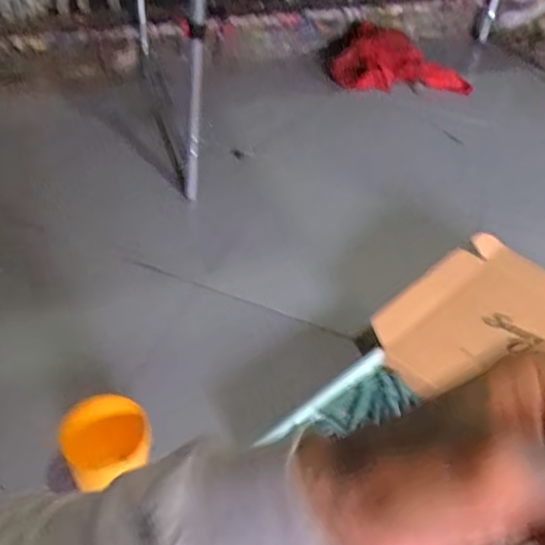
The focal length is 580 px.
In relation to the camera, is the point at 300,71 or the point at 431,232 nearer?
the point at 300,71

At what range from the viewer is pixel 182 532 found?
8.80 inches

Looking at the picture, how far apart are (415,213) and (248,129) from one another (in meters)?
0.514

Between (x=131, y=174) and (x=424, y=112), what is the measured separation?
773 mm

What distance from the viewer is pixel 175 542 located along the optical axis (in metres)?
0.223

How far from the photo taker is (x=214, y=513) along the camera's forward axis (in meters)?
0.224

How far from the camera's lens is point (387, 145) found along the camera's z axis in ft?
4.821

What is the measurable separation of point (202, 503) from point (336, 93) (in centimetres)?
126.5

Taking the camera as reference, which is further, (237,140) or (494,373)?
(237,140)

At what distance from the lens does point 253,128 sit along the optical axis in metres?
1.310

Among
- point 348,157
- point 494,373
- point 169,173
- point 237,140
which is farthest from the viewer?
point 348,157

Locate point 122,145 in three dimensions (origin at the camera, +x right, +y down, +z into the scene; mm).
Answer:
(-255, -215, 992)

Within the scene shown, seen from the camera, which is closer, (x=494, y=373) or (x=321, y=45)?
(x=494, y=373)

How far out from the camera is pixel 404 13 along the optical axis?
1534mm

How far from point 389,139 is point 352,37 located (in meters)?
0.285

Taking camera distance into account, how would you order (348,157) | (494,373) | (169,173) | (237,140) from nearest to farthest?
(494,373) → (169,173) → (237,140) → (348,157)

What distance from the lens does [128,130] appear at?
964 mm

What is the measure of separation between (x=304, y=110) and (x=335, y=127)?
102 millimetres

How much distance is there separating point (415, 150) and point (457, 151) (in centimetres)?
10.5

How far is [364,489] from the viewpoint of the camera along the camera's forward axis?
19.5 centimetres

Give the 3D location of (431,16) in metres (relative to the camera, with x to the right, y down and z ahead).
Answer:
(0.422, -0.678, 1.544)

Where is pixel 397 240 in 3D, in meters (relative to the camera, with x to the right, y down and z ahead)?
(0.337, -0.085, 1.572)

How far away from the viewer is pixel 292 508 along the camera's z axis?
0.687ft
